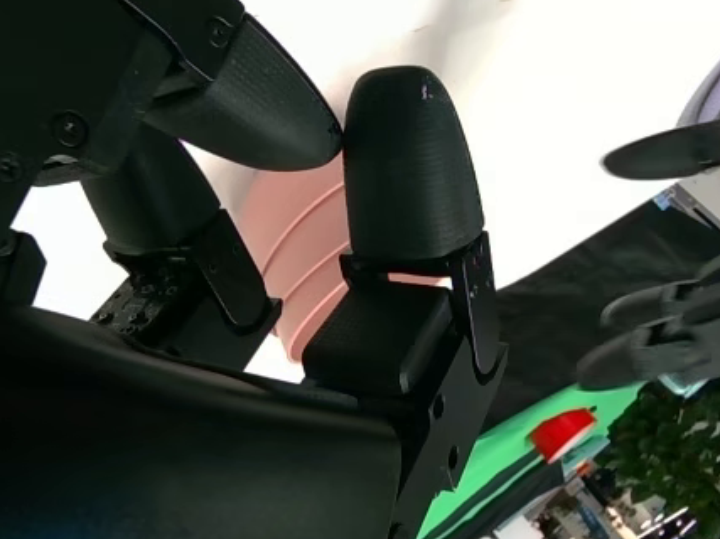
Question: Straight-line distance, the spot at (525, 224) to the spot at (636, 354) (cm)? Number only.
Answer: 35.6

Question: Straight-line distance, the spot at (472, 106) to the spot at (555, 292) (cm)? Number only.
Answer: 63.0

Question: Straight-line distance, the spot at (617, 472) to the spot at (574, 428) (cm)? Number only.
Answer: 303.9

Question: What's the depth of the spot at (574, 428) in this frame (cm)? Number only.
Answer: 99.3

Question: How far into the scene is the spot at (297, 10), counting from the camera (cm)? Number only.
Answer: 28.2

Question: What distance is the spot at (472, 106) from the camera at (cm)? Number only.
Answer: 41.6

